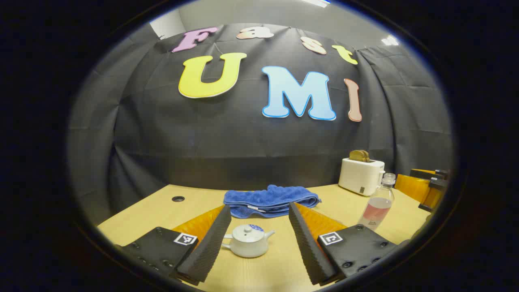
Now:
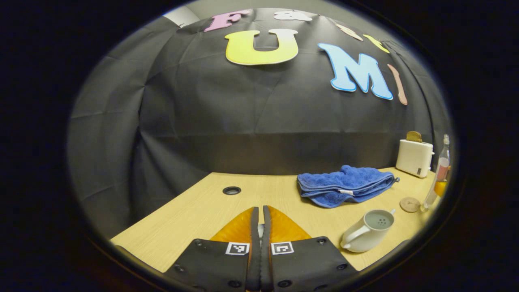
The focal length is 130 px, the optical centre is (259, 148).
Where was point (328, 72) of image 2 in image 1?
[264, 99]
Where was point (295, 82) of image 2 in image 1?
[231, 112]
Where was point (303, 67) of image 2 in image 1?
[243, 94]
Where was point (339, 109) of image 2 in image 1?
[268, 135]
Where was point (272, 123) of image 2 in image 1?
[208, 148]
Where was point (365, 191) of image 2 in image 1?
[277, 208]
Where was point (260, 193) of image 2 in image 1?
[198, 202]
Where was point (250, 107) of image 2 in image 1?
[192, 135]
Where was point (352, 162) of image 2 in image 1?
[282, 182]
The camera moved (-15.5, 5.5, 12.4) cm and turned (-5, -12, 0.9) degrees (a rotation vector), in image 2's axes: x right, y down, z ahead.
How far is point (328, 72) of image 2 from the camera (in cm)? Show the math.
Same point in image 1: (264, 99)
Lens distortion: too large to triangulate
Estimated depth ≈ 39.4 cm
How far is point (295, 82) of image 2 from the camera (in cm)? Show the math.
Same point in image 1: (231, 112)
Lens distortion: too large to triangulate
Estimated depth ≈ 42.0 cm
